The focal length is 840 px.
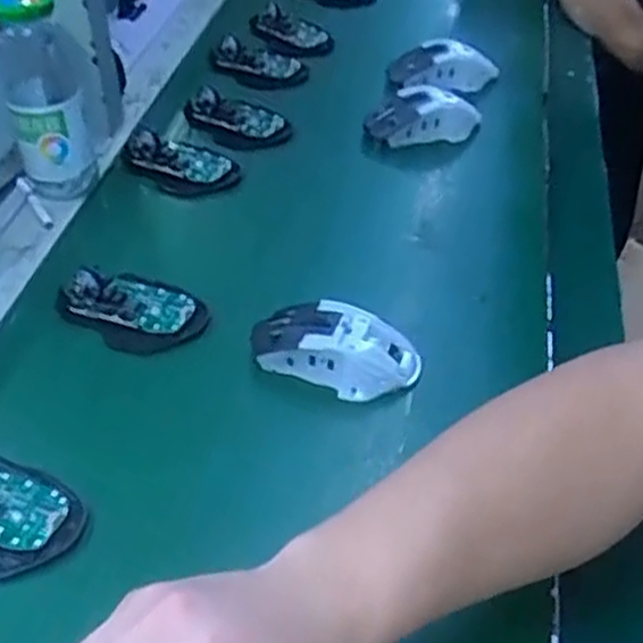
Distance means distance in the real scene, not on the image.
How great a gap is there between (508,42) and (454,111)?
0.220 meters

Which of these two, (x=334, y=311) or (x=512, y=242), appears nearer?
(x=334, y=311)

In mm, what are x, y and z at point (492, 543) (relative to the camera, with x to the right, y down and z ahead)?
(74, 96, 356)

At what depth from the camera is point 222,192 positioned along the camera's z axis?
0.769 meters

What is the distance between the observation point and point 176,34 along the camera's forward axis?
3.352ft

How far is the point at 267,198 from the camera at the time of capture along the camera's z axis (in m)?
0.761

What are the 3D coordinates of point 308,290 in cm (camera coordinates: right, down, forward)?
(-1.1, -2.4, 67.8)

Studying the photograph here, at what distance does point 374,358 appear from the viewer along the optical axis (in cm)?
55.6

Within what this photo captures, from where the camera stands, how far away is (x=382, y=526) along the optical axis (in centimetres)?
33.7

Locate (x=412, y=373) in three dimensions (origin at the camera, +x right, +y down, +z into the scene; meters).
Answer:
(0.062, 0.036, 0.570)

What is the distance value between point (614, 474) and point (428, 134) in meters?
0.509

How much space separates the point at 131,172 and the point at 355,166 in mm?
207

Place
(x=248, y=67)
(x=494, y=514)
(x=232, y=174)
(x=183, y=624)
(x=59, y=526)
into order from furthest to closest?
1. (x=248, y=67)
2. (x=232, y=174)
3. (x=59, y=526)
4. (x=494, y=514)
5. (x=183, y=624)

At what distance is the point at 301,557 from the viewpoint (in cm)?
33.6

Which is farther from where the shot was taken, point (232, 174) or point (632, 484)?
point (232, 174)

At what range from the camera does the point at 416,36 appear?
1024mm

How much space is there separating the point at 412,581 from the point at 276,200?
0.480 metres

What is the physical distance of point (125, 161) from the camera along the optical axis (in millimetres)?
789

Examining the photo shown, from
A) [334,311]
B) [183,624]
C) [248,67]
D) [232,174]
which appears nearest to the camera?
[183,624]

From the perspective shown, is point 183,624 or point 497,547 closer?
point 183,624

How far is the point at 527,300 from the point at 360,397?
0.175 m

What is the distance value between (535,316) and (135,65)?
0.562 meters

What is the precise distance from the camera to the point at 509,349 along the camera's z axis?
62.0 cm
